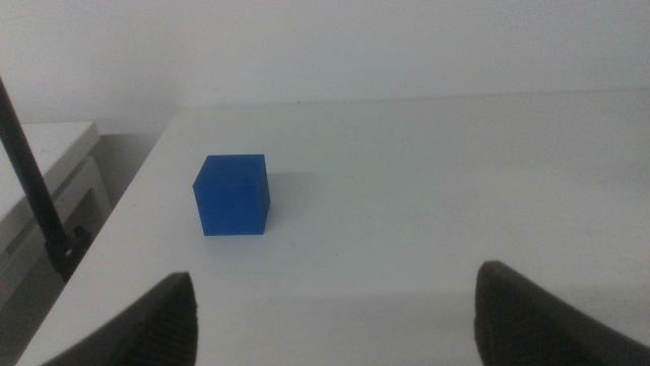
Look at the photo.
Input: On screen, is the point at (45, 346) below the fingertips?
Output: Yes.
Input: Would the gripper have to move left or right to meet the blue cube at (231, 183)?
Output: left
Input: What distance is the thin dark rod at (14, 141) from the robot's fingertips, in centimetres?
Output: The gap is 39.1 centimetres.
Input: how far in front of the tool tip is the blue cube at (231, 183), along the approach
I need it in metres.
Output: Approx. 0.239 metres.
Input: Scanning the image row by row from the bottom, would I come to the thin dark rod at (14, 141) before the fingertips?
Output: No.
